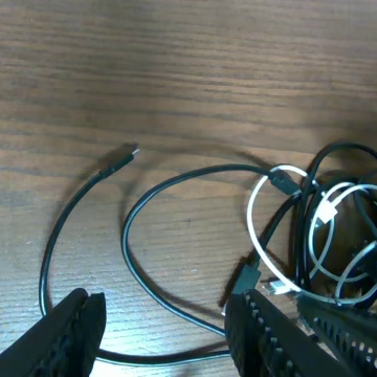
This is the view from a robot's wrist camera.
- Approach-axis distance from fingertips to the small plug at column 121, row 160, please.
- About 15.1 centimeters.
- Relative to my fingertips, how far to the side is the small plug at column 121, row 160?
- 3.1 centimeters left.
